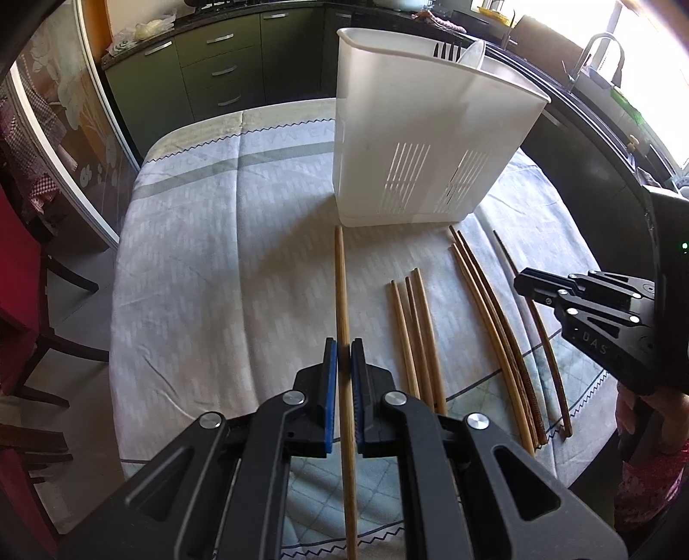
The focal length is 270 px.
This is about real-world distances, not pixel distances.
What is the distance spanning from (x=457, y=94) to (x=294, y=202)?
17.5 centimetres

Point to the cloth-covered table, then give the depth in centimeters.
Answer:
[194,280], 20.1 centimeters

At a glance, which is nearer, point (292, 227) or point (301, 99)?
point (292, 227)

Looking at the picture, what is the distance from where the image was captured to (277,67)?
3.946ft

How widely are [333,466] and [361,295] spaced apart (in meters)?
0.133

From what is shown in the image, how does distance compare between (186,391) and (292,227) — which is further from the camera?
(292,227)

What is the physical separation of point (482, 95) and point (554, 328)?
23.2cm

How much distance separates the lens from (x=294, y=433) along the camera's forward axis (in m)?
0.068

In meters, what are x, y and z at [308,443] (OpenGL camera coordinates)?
(-0.010, -0.046, -0.065)

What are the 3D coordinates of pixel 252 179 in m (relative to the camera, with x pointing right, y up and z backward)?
(-0.094, 0.107, -0.252)

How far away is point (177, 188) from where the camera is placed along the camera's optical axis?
0.244 m

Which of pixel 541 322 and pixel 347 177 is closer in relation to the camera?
pixel 347 177

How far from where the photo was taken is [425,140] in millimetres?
147

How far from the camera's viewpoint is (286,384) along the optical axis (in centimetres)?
17.5

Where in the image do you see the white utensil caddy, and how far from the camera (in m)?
(422,142), 0.148 m

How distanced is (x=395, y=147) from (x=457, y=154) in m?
0.049

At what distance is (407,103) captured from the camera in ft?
0.390

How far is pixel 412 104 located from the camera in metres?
0.120

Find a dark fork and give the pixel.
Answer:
[444,51]

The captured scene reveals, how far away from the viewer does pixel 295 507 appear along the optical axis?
0.135m
